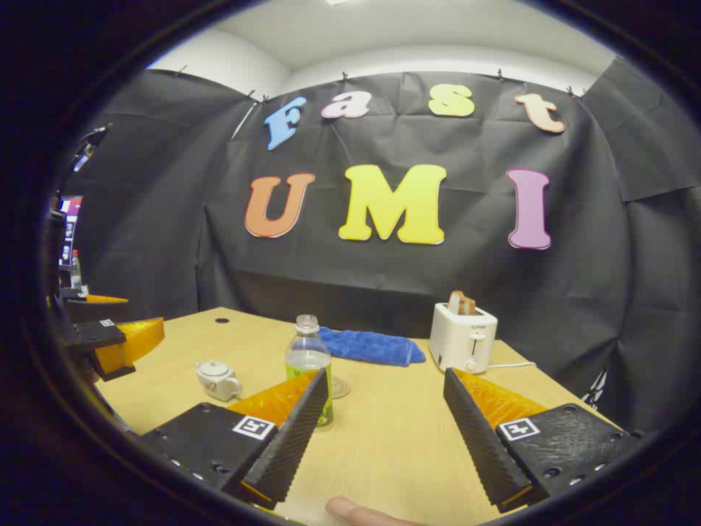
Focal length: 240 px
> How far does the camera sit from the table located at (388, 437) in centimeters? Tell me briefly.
About 25.7 centimetres.
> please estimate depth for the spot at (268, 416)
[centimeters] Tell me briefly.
8.1 centimetres, roughly.
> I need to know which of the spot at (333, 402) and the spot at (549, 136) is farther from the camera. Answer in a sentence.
The spot at (549, 136) is the farther one.
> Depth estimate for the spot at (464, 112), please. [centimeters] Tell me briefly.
Depth: 69.5 centimetres.
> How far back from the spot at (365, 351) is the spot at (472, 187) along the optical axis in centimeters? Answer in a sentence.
The gap is 9.1 centimetres.
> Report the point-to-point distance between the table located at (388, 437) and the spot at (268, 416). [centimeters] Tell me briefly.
Approximately 29.5 centimetres.
